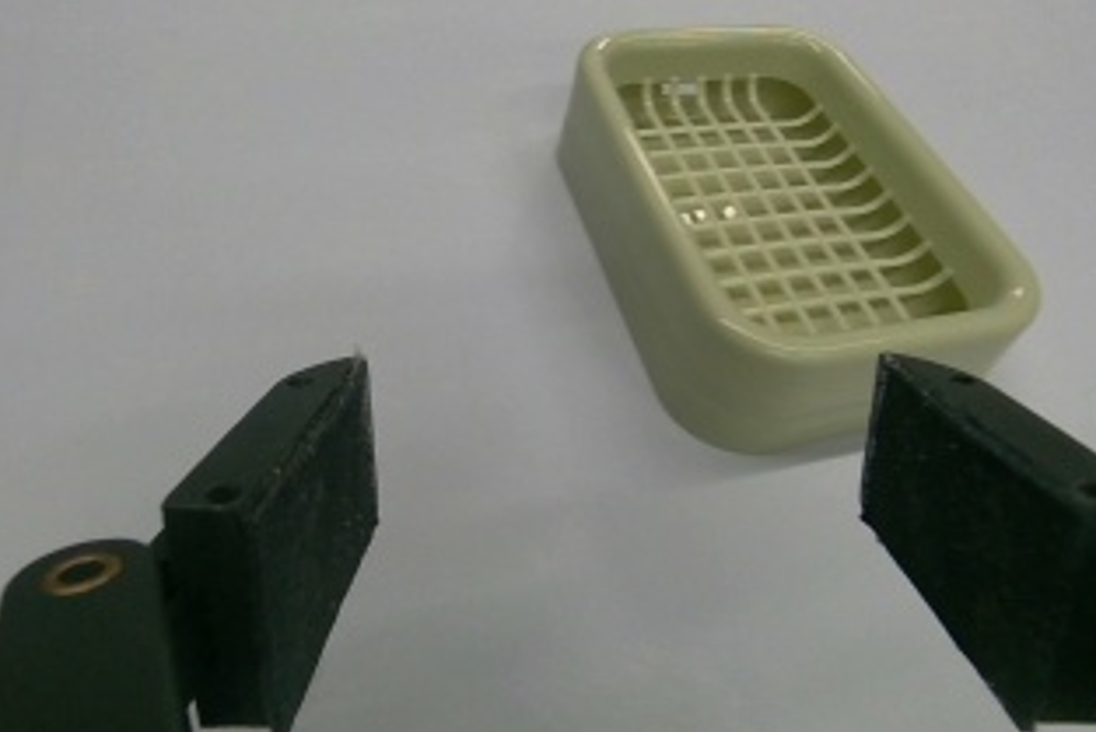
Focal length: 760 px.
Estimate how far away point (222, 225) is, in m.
0.20
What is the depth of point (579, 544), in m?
0.16
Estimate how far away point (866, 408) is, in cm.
17.2
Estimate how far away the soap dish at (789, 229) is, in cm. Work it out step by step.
Real size ≈ 9.2 cm
Opposite edges: (614, 292), (926, 140)
Size in pixels = √((926 - 614)² + (292 - 140)²) = 347 px
Distance = focal length · real size / size in pixels = 760 · 9.2 / 347 = 20.1 cm
